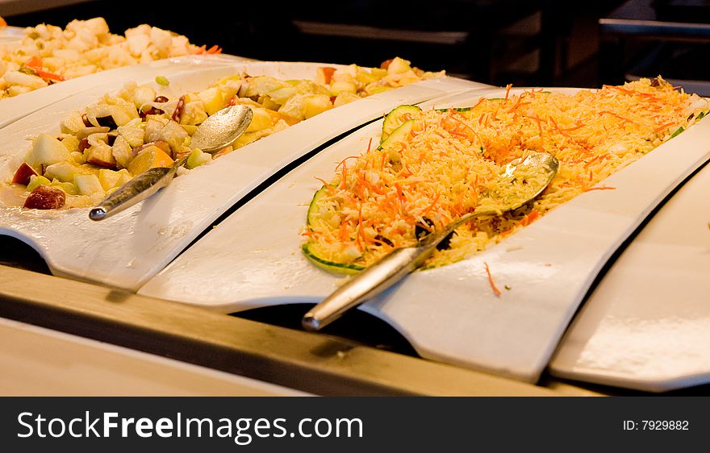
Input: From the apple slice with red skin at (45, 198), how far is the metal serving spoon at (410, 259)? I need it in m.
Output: Approximately 0.367m.
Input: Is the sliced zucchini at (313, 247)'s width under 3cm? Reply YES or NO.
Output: NO.
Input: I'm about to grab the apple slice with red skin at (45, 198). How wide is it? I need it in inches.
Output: About 0.8in, judging by the image.
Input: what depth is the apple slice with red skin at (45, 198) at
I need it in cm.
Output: Somewhere near 97.9cm.
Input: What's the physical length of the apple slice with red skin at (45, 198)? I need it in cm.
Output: That's around 3.7cm.
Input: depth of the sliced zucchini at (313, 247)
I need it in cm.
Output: Approximately 85.9cm.
